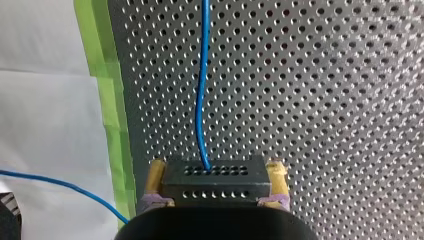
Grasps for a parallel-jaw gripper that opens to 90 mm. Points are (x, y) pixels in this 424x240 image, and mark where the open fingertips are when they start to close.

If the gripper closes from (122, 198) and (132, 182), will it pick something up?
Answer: No

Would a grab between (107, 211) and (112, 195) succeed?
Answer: Yes

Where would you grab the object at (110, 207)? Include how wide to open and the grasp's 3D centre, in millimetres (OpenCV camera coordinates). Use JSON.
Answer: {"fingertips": [[106, 213], [116, 193]], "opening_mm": 57, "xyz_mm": [-188, 139, 559]}

